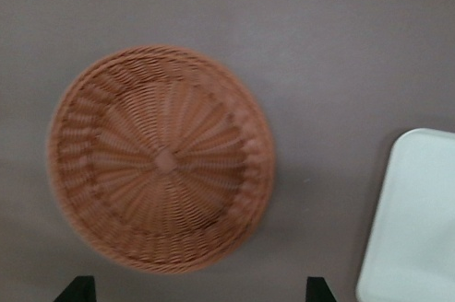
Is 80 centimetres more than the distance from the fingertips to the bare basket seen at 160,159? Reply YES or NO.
YES

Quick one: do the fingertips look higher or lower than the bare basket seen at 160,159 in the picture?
lower

